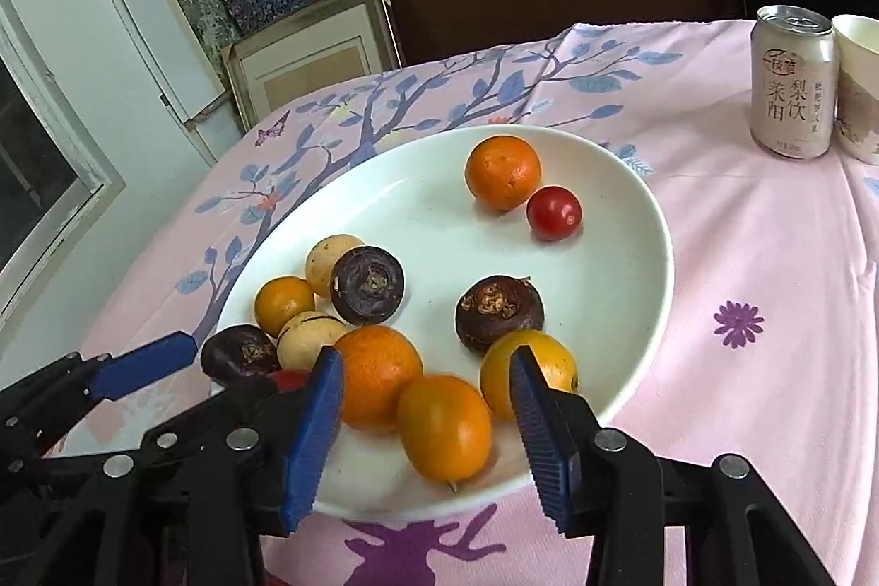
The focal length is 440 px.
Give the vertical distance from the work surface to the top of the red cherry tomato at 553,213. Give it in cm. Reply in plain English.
The top of the red cherry tomato at 553,213 is 3.0 centimeters above the work surface.
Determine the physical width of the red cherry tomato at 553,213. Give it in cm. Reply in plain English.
The red cherry tomato at 553,213 has a width of 2.9 centimeters.
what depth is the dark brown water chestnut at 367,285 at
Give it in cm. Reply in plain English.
The picture puts the dark brown water chestnut at 367,285 at a depth of 22.3 centimeters.
